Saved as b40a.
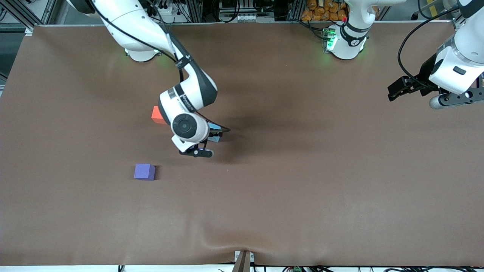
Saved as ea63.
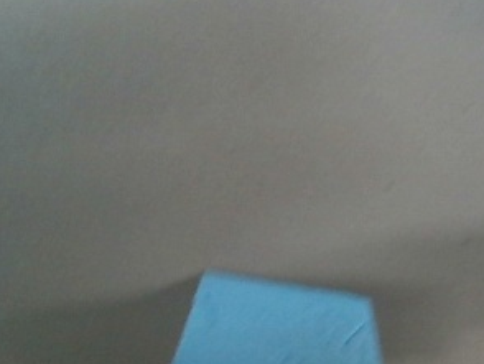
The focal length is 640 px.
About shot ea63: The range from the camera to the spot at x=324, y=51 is 19.1 centimeters.
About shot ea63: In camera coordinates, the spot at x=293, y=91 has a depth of 19.6 centimeters.
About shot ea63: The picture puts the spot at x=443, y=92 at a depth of 19.1 centimeters.
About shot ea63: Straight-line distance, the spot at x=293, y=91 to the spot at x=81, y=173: 7.2 centimeters.
